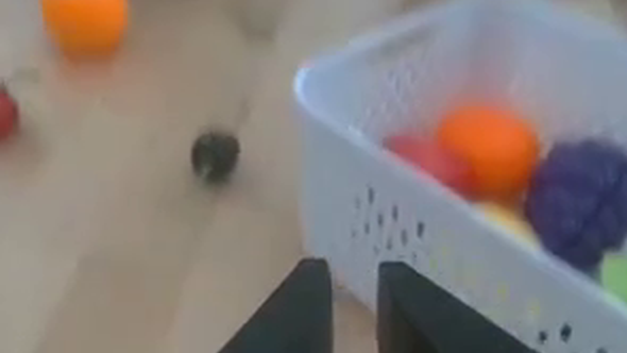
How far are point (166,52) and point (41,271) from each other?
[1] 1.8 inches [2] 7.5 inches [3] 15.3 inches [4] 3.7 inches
2
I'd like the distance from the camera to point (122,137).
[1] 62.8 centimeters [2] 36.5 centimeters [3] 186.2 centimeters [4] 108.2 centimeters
2
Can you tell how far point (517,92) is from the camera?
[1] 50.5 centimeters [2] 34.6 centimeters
2
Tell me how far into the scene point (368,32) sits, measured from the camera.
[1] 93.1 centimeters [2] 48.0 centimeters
2
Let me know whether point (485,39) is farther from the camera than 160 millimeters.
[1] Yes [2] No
1
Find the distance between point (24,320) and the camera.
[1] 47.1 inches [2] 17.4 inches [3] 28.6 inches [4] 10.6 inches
4
